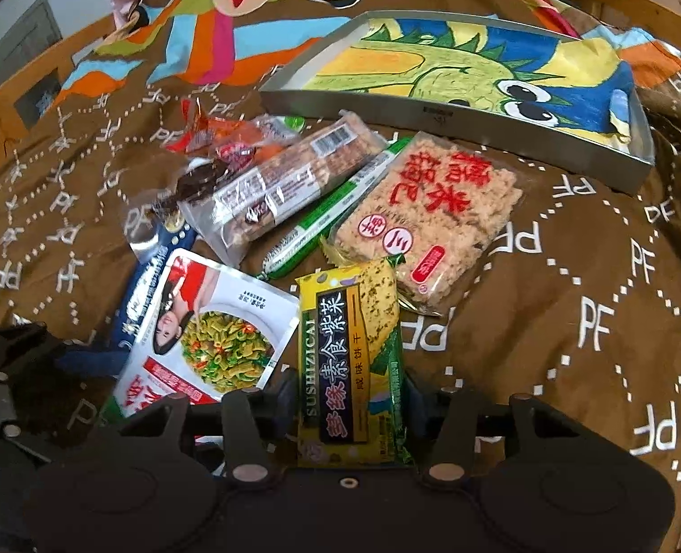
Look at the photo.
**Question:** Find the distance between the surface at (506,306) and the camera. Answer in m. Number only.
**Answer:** 0.147

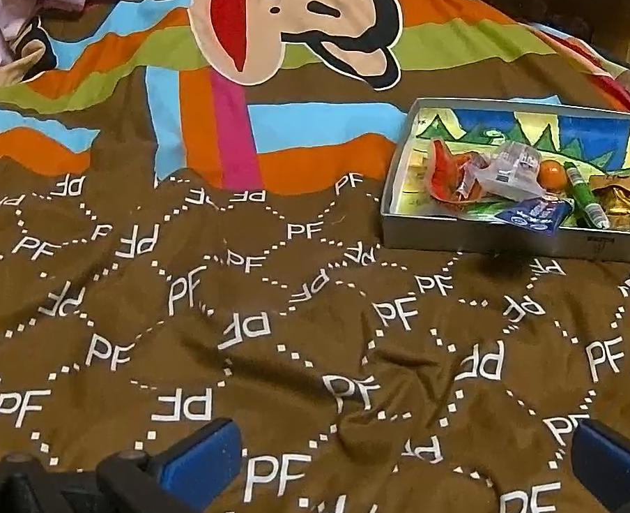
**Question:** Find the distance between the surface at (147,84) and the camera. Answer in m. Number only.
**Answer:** 0.544

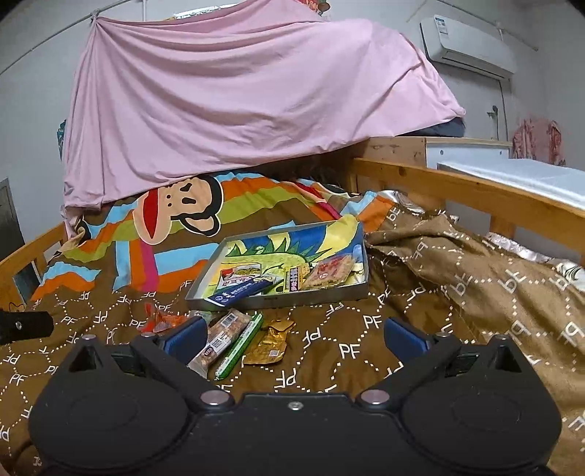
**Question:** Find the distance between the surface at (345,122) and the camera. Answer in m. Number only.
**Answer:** 0.784

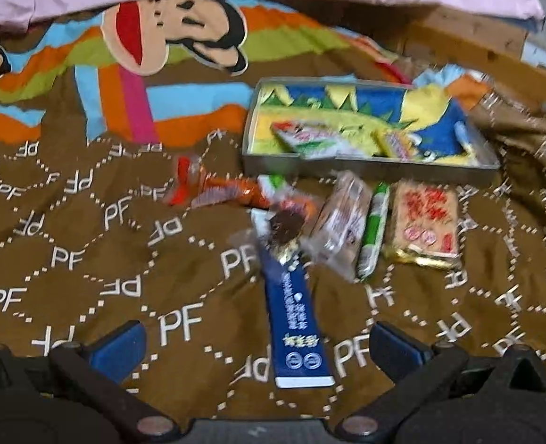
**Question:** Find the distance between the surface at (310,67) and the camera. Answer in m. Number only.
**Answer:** 0.621

